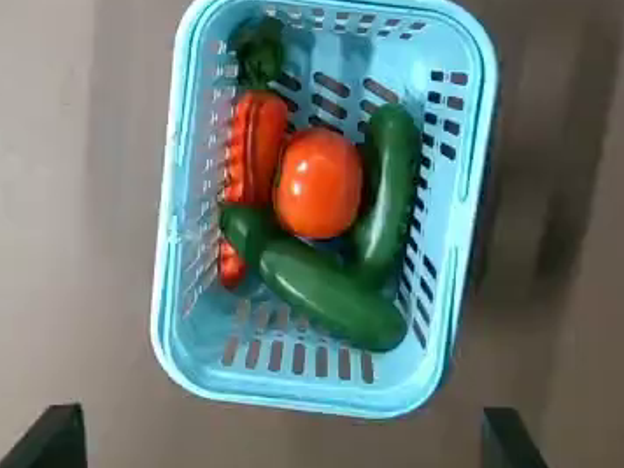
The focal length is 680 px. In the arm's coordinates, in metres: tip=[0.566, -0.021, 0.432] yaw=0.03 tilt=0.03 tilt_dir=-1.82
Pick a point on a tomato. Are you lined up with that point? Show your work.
Tomato: pixel (318, 184)
Spot straight below the gripper: (318, 183)
Offset right in the image ~ 0.000 m
Offset up in the image ~ -0.001 m
Image right, in the arm's axes = (cos(yaw), sin(yaw)) = (cos(0.03), sin(0.03)) = (1.000, 0.030)
Image up, in the arm's axes = (-sin(yaw), cos(yaw)) = (-0.030, 1.000)
Move = offset right * image right + offset up * image up = 0.000 * (1.000, 0.030) + (-0.001) * (-0.030, 1.000) = (0.000, -0.001) m
Goal = tip + move = (0.566, -0.021) + (0.000, -0.001) = (0.566, -0.022) m
Length of the move = sqrt(0.000**2 + (-0.001)**2) = 0.001 m
Lined up (within 0.02 m)? 0.001 < 0.02, so yes
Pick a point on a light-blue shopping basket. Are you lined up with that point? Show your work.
Light-blue shopping basket: pixel (456, 277)
Spot straight below the gripper: (318, 183)
Offset right in the image ~ 0.090 m
Offset up in the image ~ -0.052 m
Image right, in the arm's axes = (cos(yaw), sin(yaw)) = (cos(0.03), sin(0.03)) = (1.000, 0.030)
Image up, in the arm's axes = (-sin(yaw), cos(yaw)) = (-0.030, 1.000)
Move = offset right * image right + offset up * image up = 0.090 * (1.000, 0.030) + (-0.052) * (-0.030, 1.000) = (0.092, -0.049) m
Goal = tip + move = (0.566, -0.021) + (0.092, -0.049) = (0.658, -0.070) m
Length of the move = sqrt(0.092**2 + (-0.049)**2) = 0.104 m
Lined up (within 0.02 m)? 0.104 >= 0.02, so no
